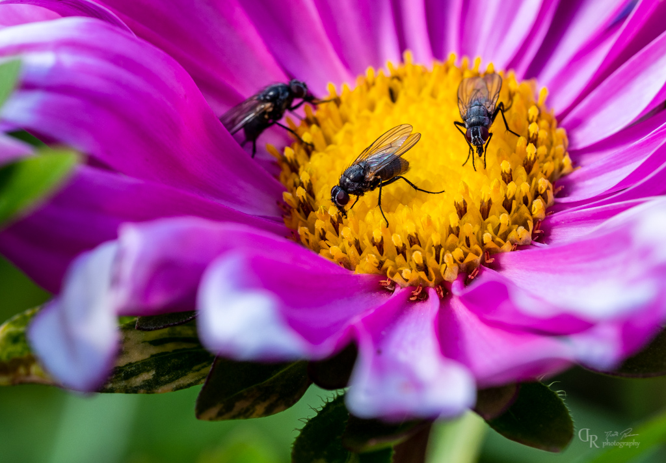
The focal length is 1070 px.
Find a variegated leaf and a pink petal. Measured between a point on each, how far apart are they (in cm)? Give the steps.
Variegated leaf: pixel (159, 360), depth ~ 6.2 cm
Pink petal: pixel (280, 301), depth ~ 5.8 cm
Difference in the image plane ~ 0.8 cm
Depth difference = 6.2 - 5.8 = 0.4 cm
Distance = sqrt(difference in the image plane**2 + depth difference**2) = sqrt(0.8**2 + 0.4**2) = 0.9 cm
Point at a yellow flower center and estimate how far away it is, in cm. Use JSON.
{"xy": [434, 167], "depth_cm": 7.6}
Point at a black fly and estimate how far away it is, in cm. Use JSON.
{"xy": [378, 168], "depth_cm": 7.4}
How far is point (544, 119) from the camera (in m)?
0.080
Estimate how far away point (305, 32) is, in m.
0.088
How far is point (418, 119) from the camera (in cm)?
8.0
